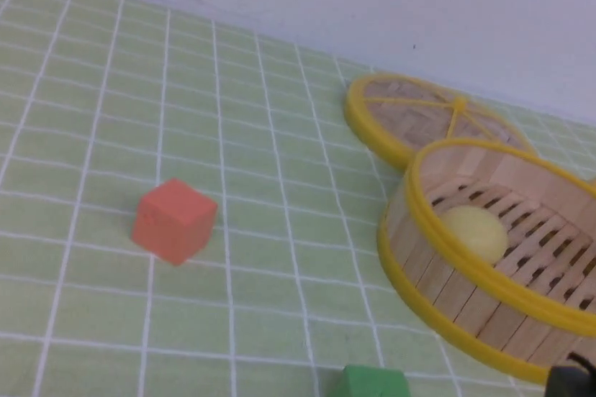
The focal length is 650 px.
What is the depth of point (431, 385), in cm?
41.2
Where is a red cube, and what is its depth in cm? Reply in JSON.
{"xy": [174, 221], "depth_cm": 39.4}
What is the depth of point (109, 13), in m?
0.665
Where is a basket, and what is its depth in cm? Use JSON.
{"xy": [548, 306], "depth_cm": 41.1}
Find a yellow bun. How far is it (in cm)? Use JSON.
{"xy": [478, 228], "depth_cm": 45.7}
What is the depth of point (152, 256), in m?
0.413
